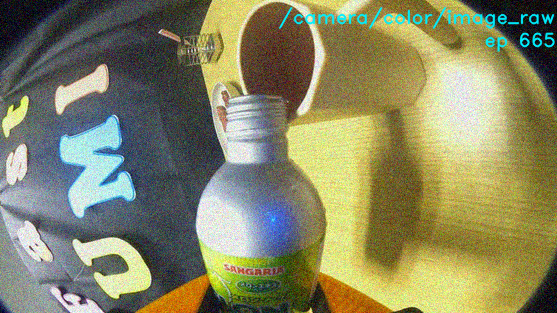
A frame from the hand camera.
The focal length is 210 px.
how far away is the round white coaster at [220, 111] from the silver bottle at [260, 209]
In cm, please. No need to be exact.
49
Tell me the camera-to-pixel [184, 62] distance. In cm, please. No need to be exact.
48
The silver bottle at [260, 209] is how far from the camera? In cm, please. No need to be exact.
8
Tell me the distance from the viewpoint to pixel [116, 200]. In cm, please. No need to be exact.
54
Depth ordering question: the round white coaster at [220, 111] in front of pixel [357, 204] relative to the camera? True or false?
false
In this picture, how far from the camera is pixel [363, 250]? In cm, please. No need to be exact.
21
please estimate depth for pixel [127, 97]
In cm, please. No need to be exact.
59
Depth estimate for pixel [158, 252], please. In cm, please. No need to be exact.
57
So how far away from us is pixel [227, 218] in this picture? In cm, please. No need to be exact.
8
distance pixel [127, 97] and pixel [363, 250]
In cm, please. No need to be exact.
85
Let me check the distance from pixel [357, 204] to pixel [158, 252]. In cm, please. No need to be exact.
69
